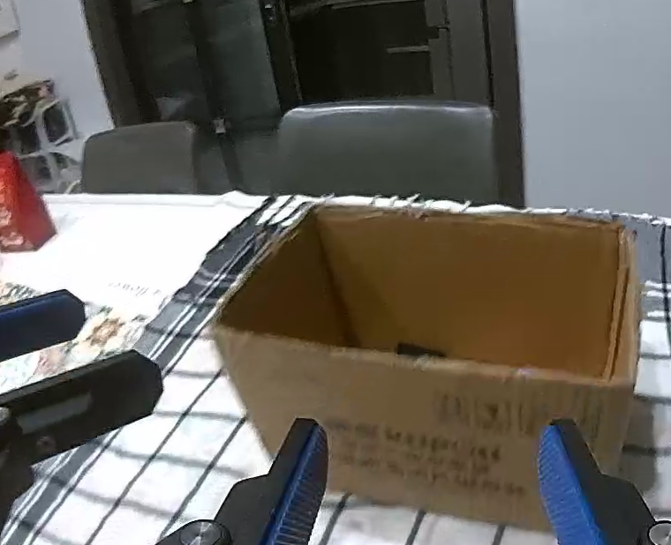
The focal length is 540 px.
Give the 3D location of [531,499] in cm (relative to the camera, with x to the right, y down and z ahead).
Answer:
(10.8, 13.1, 27.7)

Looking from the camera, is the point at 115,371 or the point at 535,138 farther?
the point at 535,138

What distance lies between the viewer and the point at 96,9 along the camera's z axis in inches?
69.90

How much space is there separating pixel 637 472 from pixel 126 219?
852 millimetres

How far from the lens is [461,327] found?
409 millimetres

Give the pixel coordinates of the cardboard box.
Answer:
(452, 357)

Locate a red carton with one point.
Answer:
[11, 203]

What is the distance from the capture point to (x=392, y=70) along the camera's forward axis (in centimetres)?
341.2

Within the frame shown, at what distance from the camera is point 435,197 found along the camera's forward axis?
73.4 cm

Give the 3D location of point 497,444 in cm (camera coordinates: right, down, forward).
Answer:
(8.0, 8.7, 25.7)

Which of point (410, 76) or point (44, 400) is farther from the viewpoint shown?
point (410, 76)

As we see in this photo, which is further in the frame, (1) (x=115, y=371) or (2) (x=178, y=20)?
(2) (x=178, y=20)

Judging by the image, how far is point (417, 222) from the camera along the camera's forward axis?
1.218ft

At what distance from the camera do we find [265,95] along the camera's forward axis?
1.78 meters

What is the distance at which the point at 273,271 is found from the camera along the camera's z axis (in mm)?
367

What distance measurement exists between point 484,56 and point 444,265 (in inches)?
46.83

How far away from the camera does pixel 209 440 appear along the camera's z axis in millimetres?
437

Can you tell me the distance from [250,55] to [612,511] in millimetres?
1840

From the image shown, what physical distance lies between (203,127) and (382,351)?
173.0 centimetres
